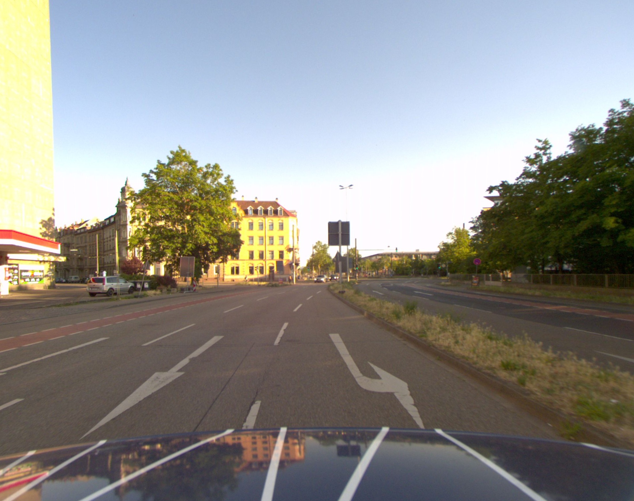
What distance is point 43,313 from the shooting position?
43.0 feet

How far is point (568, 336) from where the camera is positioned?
26.4 ft

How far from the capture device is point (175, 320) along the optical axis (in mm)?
10931

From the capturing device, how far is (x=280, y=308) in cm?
1445

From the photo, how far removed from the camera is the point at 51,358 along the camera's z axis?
18.9ft

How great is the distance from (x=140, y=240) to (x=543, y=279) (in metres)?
41.1

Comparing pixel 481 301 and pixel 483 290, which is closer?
pixel 481 301

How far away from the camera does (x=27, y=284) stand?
31.2 m

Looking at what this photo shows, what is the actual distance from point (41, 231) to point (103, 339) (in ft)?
127

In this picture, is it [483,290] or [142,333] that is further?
[483,290]

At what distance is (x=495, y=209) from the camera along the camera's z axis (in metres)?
26.8

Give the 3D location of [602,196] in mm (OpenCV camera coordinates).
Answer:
(17343, -3199, 21243)

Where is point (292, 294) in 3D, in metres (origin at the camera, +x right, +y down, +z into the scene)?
(-2.26, 3.59, 24.24)

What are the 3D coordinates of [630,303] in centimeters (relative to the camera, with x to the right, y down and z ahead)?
(1421, 253, 1552)

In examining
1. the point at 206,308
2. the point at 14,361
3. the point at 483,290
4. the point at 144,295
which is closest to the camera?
the point at 14,361

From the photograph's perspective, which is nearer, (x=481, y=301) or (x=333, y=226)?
(x=481, y=301)

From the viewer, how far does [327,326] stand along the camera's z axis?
9278 millimetres

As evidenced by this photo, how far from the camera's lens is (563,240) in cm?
1904

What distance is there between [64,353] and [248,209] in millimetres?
67260

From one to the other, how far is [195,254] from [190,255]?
2.19 ft

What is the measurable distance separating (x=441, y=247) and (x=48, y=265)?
58.2 m

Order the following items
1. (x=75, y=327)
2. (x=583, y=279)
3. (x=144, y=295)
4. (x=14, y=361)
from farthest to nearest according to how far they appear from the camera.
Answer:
(x=583, y=279), (x=144, y=295), (x=75, y=327), (x=14, y=361)

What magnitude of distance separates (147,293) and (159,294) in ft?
5.02
